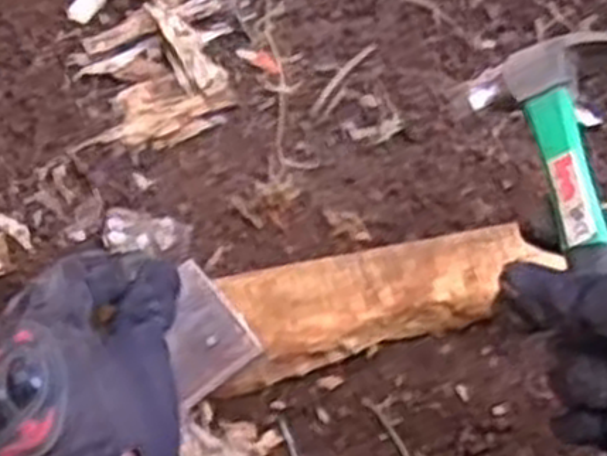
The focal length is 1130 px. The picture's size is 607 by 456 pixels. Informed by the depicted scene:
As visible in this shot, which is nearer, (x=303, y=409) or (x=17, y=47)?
(x=303, y=409)

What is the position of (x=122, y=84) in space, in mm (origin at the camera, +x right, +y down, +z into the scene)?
(-110, -88, 684)

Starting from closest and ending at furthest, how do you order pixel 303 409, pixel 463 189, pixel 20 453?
pixel 20 453 → pixel 303 409 → pixel 463 189

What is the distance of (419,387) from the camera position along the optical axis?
2.012 feet

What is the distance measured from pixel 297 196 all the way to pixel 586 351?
0.254 metres

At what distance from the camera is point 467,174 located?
675mm

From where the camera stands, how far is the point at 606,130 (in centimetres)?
71.5

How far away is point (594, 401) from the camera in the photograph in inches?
16.72

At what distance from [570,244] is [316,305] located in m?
0.168

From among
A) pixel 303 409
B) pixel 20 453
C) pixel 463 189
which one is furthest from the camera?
pixel 463 189

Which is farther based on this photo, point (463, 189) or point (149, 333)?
point (463, 189)

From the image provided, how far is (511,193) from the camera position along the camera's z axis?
0.671 meters

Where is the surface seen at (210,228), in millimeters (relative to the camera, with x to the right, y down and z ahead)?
(-53, 0, 641)

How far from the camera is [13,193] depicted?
0.641m

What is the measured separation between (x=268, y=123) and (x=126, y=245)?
4.67 inches

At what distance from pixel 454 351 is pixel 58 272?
0.222 meters

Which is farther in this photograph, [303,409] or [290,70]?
[290,70]

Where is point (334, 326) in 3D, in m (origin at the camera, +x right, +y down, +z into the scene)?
(0.016, 0.052, 0.602)

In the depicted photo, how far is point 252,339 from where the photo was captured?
580mm

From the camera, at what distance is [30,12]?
709 millimetres

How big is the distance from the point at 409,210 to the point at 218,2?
191mm

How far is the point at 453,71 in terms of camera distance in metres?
0.741

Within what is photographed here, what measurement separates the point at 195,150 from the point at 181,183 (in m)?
0.024
